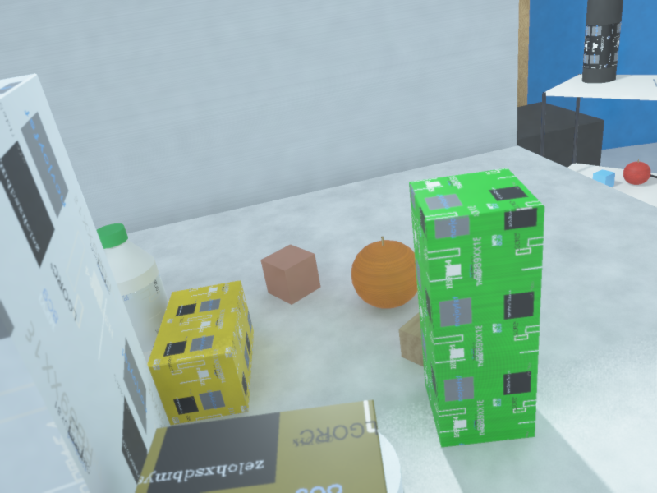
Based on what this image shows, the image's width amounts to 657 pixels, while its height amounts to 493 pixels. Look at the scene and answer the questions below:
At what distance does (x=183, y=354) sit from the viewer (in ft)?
1.48

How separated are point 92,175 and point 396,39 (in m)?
0.55

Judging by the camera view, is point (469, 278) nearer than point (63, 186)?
No

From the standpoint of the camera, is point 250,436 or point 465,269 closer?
point 250,436

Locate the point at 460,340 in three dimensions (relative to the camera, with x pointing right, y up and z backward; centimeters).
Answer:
(9.0, -6.4, -36.3)

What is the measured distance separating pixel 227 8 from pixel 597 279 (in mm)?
640

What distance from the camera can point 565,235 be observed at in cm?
67.2

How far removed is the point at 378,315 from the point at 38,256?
398mm

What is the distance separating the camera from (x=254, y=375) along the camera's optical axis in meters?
0.52

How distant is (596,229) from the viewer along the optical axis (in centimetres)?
67.4

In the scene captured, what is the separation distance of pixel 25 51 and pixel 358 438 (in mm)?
794

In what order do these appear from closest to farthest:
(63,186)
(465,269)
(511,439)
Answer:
(63,186)
(465,269)
(511,439)

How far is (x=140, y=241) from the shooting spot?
854 mm

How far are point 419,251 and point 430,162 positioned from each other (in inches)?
25.62

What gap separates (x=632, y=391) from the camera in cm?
43.1

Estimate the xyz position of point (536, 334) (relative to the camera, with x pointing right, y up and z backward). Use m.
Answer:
(0.141, -0.060, -0.361)

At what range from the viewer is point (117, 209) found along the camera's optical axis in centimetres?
89.3

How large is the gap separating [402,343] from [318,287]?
0.17 meters

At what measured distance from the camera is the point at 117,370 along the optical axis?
31.6cm

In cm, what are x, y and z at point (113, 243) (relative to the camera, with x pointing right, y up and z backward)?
(-20.8, 0.3, -51.6)

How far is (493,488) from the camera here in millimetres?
372

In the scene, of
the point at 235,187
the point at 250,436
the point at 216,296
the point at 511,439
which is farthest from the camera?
the point at 235,187
